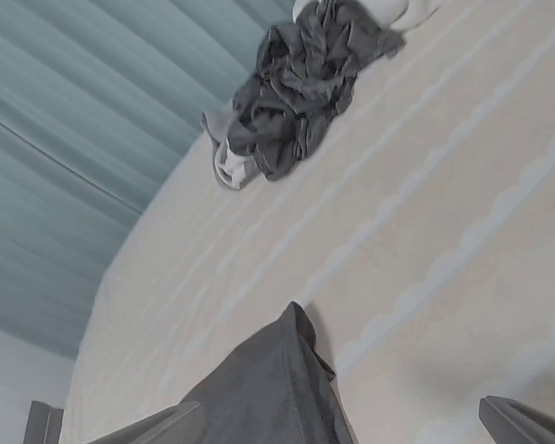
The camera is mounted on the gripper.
From where the picture was taken, the spot at (182,40) is about one hundred thirty-five centimetres away.
From where the picture was taken, the spot at (79,277) is about one hundred eighty-eight centimetres away.
From where the picture was taken, the spot at (284,313) is about twenty-three centimetres away.
The distance between the lens and the spot at (89,160) is one hundred fifty-five centimetres.
The segment joining the spot at (79,277) and the spot at (340,155) has a length of two hundred fifteen centimetres.
Along the camera's viewing axis, the spot at (201,191) is seventy-two centimetres out.
